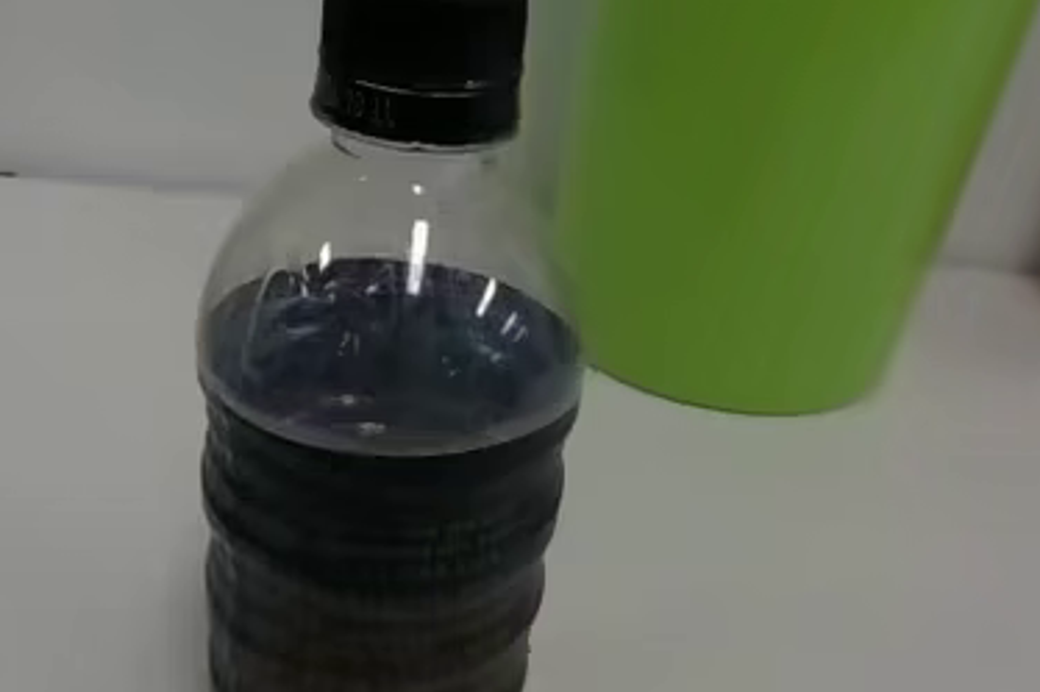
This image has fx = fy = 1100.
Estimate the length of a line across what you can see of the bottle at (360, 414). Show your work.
Physical size: about 6.2 cm
Edge pixels: (207, 414), (574, 414)
Size in the image = 574 - 207 = 367 px
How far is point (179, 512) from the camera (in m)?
0.328
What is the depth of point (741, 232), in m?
0.374
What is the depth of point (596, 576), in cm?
32.4
